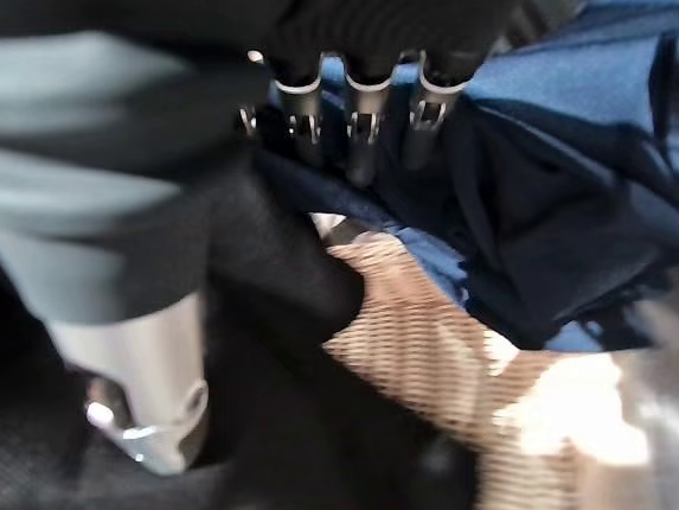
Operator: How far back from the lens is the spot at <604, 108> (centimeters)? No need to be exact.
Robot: It's roughly 13 centimeters from the lens.
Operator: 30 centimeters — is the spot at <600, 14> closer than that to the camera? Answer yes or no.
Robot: yes
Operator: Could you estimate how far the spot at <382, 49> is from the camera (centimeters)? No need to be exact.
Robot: Maybe 7 centimeters.
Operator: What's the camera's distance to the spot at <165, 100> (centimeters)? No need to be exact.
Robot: 6 centimeters or so.
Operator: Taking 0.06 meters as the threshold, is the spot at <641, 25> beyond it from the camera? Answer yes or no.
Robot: yes
